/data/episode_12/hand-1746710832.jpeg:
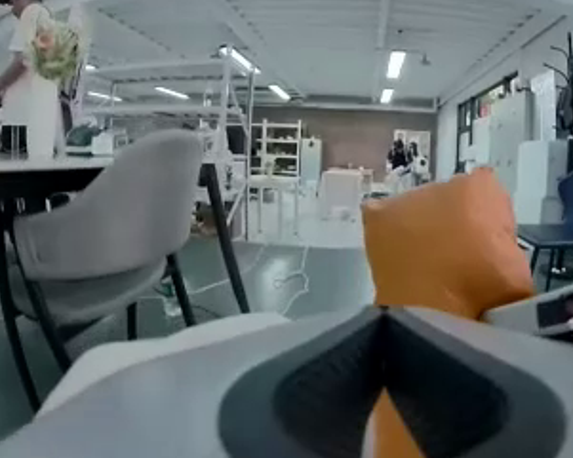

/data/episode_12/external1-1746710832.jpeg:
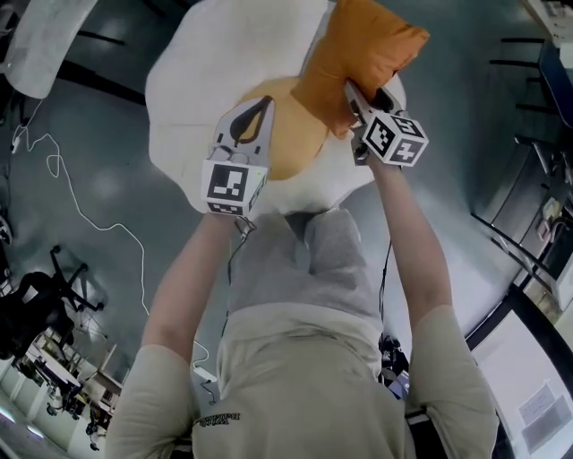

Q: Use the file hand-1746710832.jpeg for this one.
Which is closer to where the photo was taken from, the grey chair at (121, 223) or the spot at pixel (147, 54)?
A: The grey chair at (121, 223) is closest.
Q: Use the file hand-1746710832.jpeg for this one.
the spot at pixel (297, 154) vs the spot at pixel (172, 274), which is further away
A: The more distant is the spot at pixel (297, 154).
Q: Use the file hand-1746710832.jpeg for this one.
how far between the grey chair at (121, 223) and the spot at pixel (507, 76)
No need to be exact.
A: That's roughly 16 feet.
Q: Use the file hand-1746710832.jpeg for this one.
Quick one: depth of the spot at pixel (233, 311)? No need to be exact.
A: 5 feet.
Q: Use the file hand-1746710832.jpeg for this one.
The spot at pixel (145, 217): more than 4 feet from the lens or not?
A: nope
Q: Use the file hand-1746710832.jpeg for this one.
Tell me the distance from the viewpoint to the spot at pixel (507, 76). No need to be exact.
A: Depth: 10 feet.
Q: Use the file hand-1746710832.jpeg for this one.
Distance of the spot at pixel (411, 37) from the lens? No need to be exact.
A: 10 feet, roughly.
